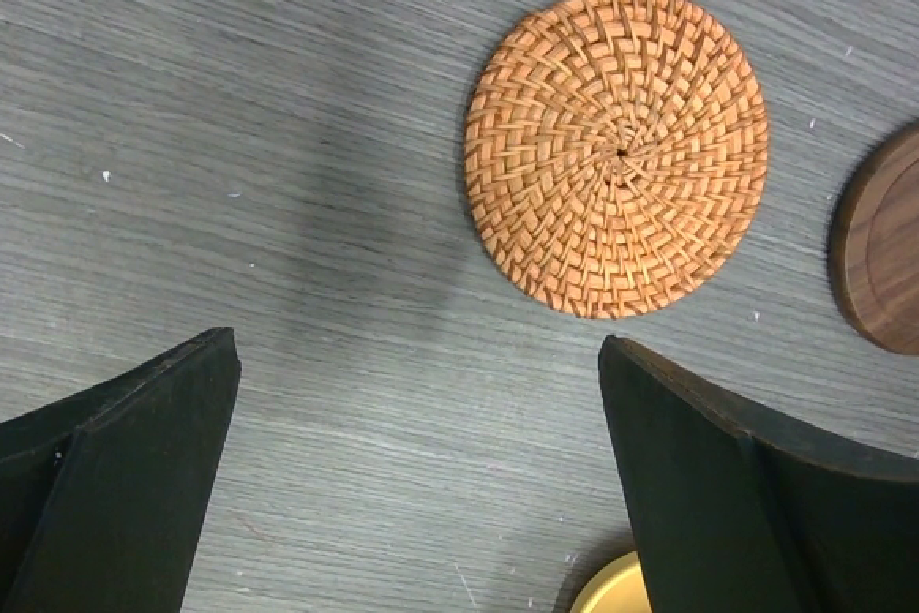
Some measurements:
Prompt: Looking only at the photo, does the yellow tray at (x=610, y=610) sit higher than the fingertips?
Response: no

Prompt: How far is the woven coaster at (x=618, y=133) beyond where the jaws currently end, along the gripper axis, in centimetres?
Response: 8.0 cm

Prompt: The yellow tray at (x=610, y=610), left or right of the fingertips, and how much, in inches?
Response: right: 2.8 in

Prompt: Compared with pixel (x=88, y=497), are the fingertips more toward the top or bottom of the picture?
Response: top

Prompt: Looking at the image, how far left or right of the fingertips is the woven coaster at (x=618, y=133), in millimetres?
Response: right: 64 mm

